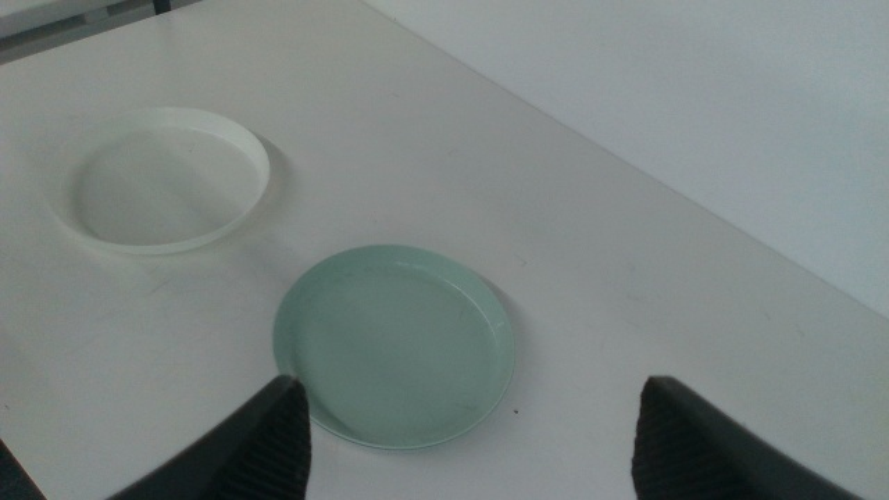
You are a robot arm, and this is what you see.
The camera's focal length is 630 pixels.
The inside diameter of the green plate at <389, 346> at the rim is 17 centimeters.
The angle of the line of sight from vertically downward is 41 degrees.
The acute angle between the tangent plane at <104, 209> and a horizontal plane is 0 degrees.
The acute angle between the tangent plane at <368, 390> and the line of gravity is 89 degrees.
